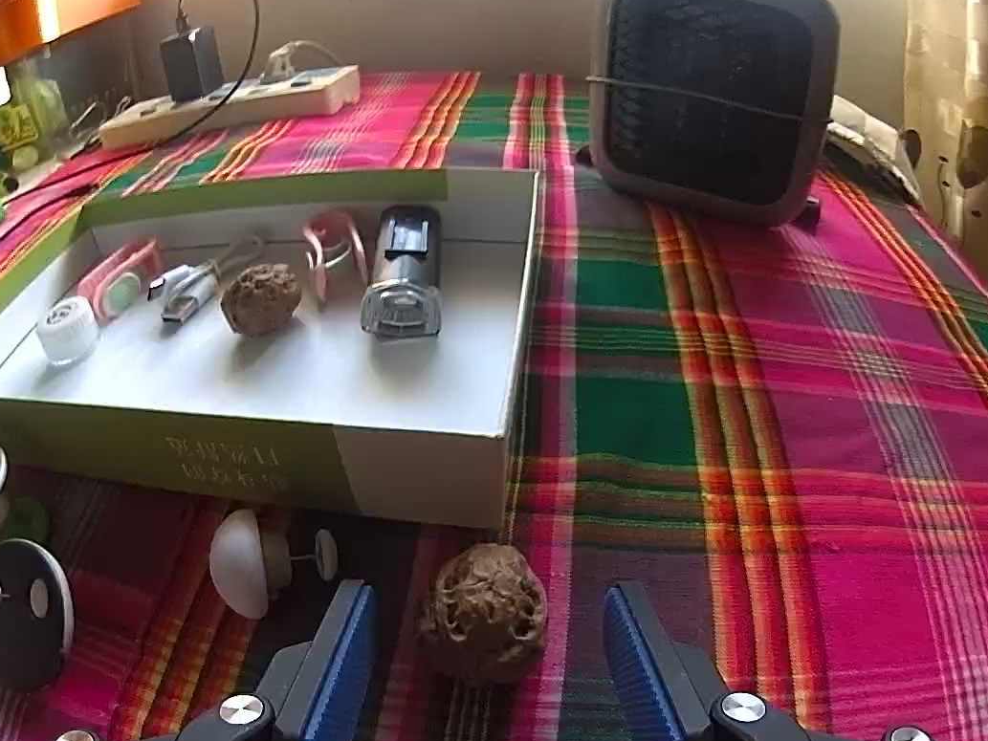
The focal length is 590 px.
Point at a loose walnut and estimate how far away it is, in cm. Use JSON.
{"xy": [483, 615], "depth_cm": 10.9}
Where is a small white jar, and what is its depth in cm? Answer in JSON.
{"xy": [67, 330], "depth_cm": 19.0}
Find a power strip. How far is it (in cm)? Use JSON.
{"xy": [237, 104], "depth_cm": 39.6}
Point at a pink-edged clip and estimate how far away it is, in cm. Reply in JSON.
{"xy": [122, 285], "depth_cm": 21.9}
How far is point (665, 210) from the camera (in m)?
0.267
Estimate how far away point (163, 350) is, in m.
0.203
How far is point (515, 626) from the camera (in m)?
0.111
